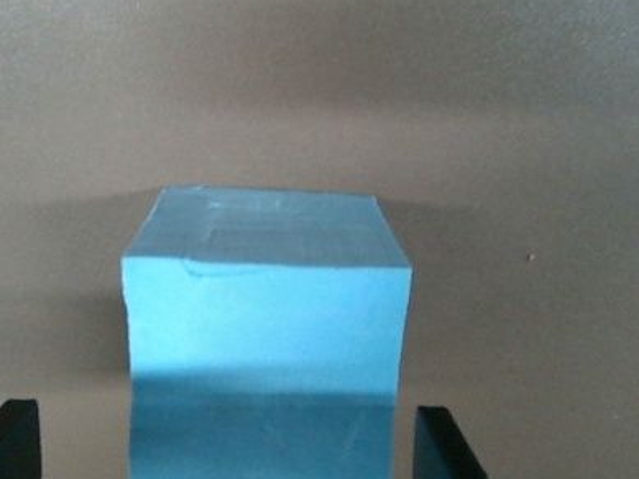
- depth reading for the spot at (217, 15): 17.0 centimeters
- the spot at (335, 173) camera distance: 18.8 centimeters
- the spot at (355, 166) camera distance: 18.8 centimeters
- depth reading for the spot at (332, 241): 14.8 centimeters
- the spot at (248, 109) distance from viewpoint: 17.9 centimeters
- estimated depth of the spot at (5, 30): 16.5 centimeters
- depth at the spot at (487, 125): 18.7 centimeters
